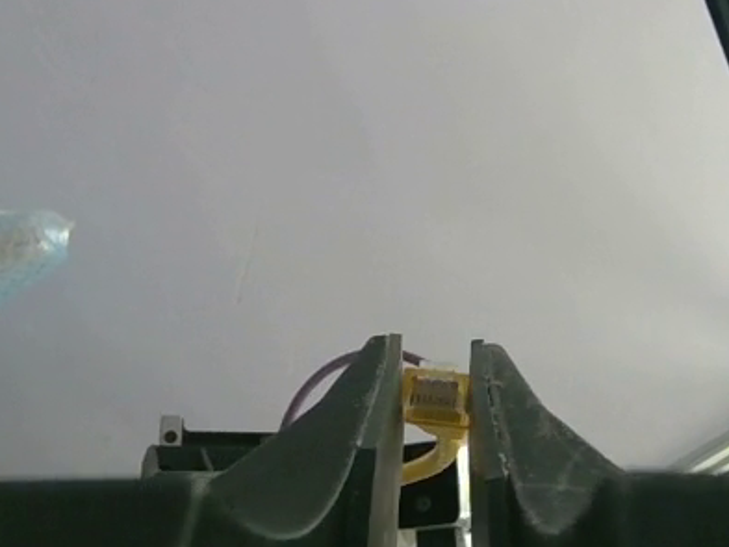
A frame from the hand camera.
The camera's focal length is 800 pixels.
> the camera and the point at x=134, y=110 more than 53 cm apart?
Yes.
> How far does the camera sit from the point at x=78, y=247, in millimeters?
~794 mm.
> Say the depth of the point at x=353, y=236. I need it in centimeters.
~83.9 cm.
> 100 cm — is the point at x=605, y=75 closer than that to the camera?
Yes.
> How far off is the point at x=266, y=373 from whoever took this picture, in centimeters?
~84.4 cm.
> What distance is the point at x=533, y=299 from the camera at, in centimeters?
~88.3 cm.
